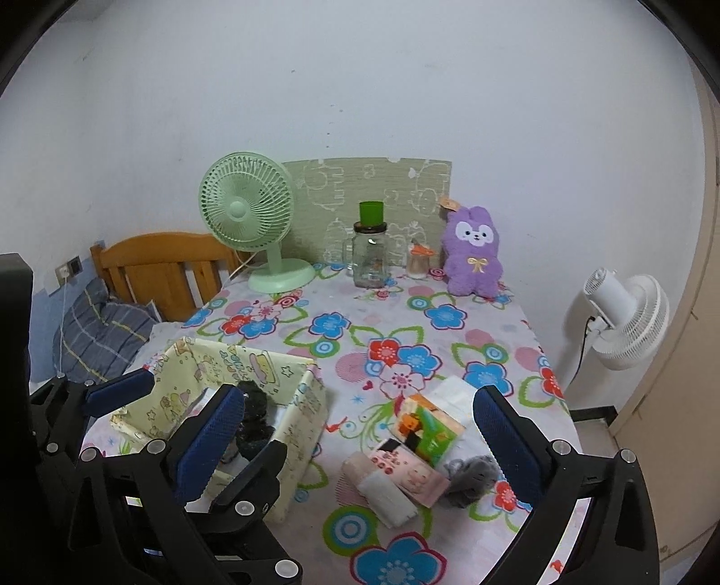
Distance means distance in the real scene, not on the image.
[request] What's the spatial distance between point <524, 434> and point <342, 202>?
[reply] 689 mm
[request] What's the spatial distance between point <266, 337> and point <442, 214>?
[reply] 504 mm
[request] What's the spatial distance between point <346, 301> and point <453, 321>?
[reply] 224 mm
